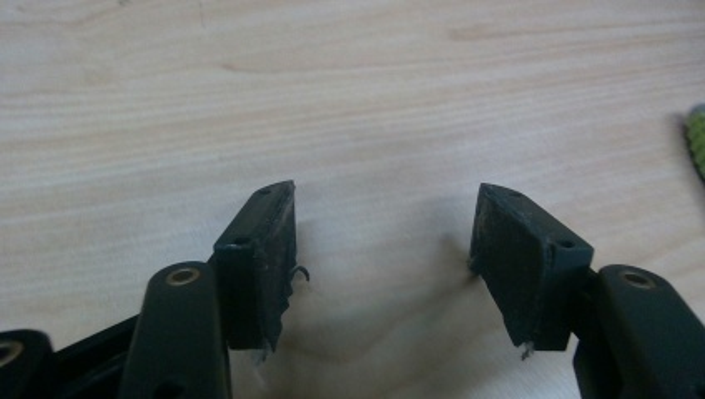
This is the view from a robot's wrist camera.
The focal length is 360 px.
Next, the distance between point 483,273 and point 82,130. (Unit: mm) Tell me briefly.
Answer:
The 3D distance between point 483,273 and point 82,130 comes to 137 mm.
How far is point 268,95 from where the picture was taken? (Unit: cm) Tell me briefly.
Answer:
From the lens, point 268,95 is about 13.2 cm away.
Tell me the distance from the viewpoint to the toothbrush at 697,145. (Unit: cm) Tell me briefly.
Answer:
Along the camera's viewing axis, the toothbrush at 697,145 is 12.5 cm out.
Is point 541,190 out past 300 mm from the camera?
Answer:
no
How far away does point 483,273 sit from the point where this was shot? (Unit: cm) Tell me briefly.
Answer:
From where the picture was taken, point 483,273 is about 9.8 cm away.
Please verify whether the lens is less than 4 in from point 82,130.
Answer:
no
